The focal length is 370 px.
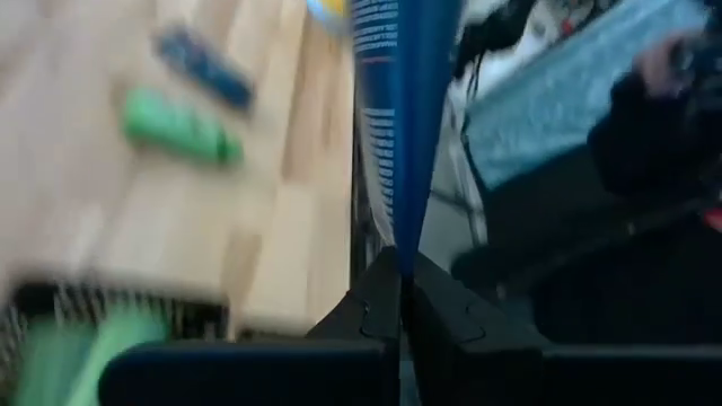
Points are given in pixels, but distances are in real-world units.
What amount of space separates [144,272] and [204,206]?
0.256 ft

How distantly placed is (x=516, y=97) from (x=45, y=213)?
100.27 inches

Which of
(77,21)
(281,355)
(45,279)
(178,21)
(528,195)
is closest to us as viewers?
(281,355)

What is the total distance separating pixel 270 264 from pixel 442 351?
0.309 meters

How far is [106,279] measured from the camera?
10.32 inches

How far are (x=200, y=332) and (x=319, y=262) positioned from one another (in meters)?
0.161

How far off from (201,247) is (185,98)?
0.162m

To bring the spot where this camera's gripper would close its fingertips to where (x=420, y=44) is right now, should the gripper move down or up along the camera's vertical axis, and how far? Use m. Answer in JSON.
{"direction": "up", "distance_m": 0.056}

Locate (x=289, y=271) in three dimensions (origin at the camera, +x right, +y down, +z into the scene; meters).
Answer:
(-0.073, 0.065, 0.363)

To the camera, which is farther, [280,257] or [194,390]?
[280,257]

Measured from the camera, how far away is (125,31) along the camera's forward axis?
0.362 meters

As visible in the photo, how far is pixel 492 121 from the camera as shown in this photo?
2512 millimetres

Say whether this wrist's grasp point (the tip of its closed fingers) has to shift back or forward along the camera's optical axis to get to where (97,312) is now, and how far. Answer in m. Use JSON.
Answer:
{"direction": "forward", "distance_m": 0.110}

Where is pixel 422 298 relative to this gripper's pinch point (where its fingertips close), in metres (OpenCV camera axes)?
(0.002, 0.000, -0.035)

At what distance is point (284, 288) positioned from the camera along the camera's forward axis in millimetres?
352

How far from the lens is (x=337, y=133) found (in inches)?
20.06

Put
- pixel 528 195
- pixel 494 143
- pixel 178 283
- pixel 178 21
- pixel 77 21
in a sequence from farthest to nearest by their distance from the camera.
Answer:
pixel 494 143, pixel 528 195, pixel 178 21, pixel 77 21, pixel 178 283

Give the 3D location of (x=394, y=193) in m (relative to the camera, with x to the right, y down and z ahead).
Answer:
(0.008, -0.003, 0.097)

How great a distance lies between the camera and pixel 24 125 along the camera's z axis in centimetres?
27.1

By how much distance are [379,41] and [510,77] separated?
2660 mm

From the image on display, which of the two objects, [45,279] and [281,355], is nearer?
[281,355]

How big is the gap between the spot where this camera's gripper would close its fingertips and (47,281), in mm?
226

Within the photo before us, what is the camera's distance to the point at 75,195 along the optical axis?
0.893ft

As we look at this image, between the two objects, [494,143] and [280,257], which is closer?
[280,257]

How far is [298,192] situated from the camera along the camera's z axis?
1.365 feet

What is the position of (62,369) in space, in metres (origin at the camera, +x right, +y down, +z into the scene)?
(-0.170, 0.092, 0.204)

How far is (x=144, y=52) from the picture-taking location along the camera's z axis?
0.365m
